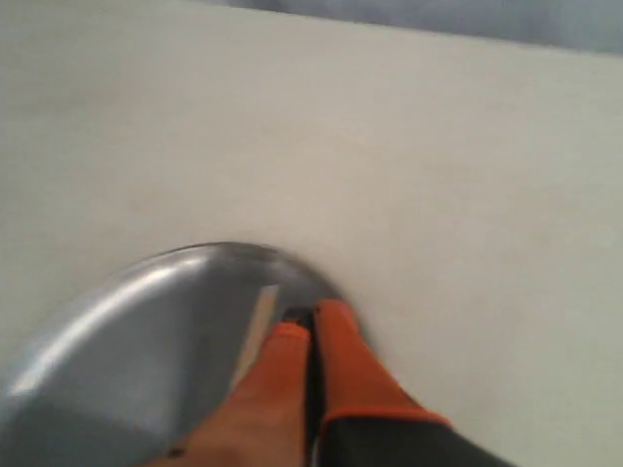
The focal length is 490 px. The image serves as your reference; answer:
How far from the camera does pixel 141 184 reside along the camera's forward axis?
480mm

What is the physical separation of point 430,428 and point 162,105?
0.550 metres

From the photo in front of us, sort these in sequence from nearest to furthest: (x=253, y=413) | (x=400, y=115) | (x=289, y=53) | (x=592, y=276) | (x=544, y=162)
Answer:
1. (x=253, y=413)
2. (x=592, y=276)
3. (x=544, y=162)
4. (x=400, y=115)
5. (x=289, y=53)

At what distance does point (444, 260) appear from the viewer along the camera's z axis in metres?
0.368

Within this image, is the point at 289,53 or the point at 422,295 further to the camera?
the point at 289,53

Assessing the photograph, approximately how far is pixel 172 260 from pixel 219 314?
69mm

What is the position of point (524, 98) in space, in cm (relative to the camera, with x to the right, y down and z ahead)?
(19.6, -12.4, 45.2)

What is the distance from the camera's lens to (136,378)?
347 mm

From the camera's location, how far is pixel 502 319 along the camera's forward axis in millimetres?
334

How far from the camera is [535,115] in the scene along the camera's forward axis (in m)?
0.436

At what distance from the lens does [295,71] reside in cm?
54.6

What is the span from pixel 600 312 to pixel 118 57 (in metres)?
0.614

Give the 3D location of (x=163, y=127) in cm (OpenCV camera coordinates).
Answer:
(-16.1, -11.6, 53.1)

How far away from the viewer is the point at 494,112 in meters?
0.449

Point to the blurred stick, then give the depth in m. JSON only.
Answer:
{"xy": [258, 322], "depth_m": 0.357}

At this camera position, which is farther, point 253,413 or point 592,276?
point 592,276

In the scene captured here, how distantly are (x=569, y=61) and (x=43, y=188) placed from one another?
21.05 inches

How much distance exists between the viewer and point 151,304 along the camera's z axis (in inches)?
14.82
